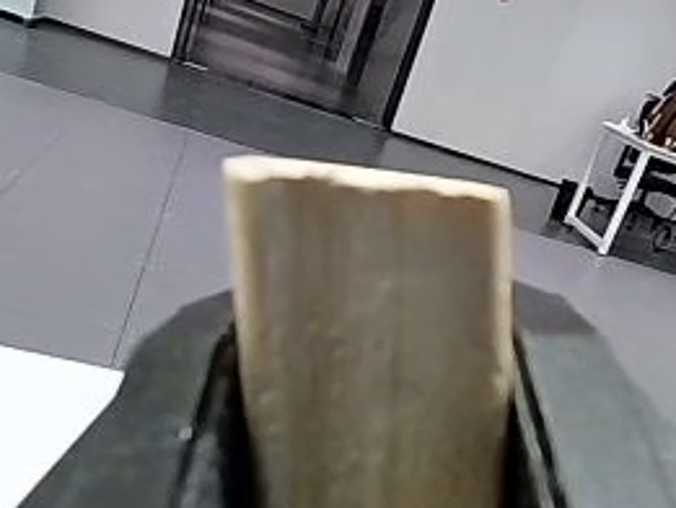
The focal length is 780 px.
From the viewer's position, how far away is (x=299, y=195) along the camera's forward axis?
0.213ft

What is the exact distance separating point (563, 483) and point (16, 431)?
0.410 metres

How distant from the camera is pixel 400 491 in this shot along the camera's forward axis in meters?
0.067

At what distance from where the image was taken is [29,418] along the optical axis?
0.429 meters

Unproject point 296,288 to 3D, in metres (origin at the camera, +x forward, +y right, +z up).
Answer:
(0.066, -0.003, -0.003)

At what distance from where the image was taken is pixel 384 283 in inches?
2.57

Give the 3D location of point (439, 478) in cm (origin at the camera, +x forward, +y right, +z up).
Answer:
(6.7, 0.9, -1.9)

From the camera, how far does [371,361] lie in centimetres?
6.6

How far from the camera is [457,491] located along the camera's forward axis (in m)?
0.067

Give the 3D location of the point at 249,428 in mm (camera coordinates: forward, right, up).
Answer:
(70, -8, -15)

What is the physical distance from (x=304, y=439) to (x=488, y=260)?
0.073 ft

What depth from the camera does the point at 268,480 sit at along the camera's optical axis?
6.9 centimetres

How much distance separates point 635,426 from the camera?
59 millimetres

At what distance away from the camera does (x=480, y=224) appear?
0.211 feet
